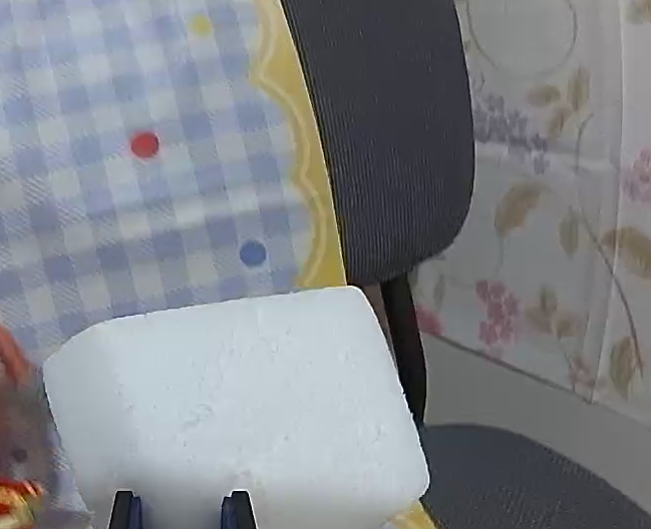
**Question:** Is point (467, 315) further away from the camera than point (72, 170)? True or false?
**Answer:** True

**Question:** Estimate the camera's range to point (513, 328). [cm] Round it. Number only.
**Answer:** 52

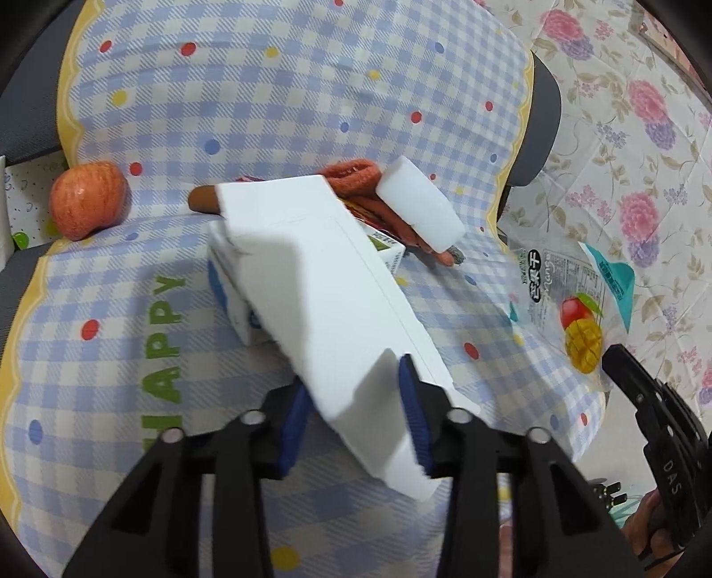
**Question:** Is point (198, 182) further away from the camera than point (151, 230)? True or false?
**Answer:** True

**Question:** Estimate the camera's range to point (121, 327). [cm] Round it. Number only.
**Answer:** 12

